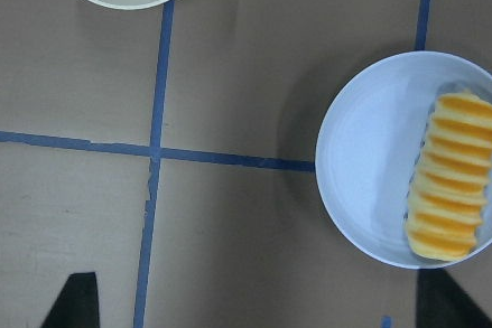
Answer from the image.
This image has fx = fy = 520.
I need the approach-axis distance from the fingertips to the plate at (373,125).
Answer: Close to 340 mm.
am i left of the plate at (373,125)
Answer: Yes.
